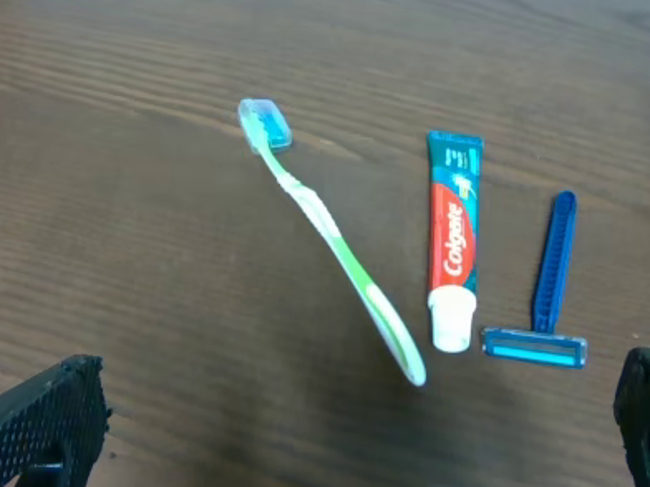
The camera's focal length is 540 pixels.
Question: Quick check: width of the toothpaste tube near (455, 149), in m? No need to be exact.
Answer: Approximately 0.02 m

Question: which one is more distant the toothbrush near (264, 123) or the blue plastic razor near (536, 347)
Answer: The toothbrush

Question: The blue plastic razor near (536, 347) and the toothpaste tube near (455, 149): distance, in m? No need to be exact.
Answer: Approximately 0.12 m

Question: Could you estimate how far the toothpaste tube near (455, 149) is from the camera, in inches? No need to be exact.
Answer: Approximately 12 in

